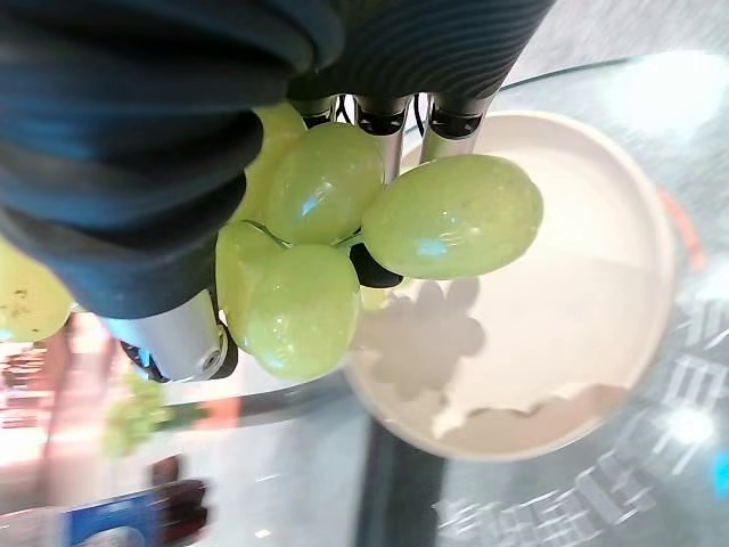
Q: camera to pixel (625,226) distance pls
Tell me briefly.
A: In camera coordinates, pixel (625,226) has a depth of 16.2 centimeters.
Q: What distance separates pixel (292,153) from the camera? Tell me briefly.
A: Pixel (292,153) lies at roughly 10.4 centimeters from the camera.
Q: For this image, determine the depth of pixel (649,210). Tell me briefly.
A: Pixel (649,210) lies at roughly 15.4 centimeters from the camera.
